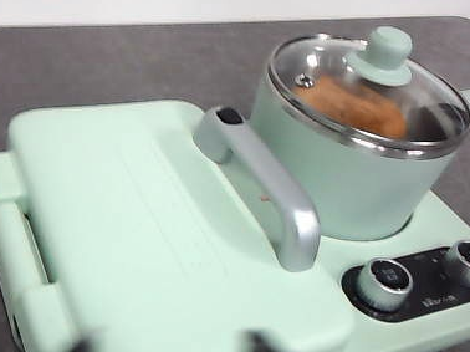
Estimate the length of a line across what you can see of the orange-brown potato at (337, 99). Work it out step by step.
Real span ≈ 8.3 cm
Opposite edges: (299, 87), (407, 123)
Apparent span = √((407 − 299)² + (123 − 87)²) = 114 px
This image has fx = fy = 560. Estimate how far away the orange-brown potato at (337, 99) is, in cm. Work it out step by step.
Depth = focal length × real span / apparent span = 560 × 8.3 / 114 = 40.8 cm
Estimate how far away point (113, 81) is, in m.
0.651
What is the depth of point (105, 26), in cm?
74.6
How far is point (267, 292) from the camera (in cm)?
33.4
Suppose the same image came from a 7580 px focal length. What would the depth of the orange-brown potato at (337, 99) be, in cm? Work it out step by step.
Depth = focal length × real span / apparent span = 7580 × 8.3 / 114 = 551.9 cm
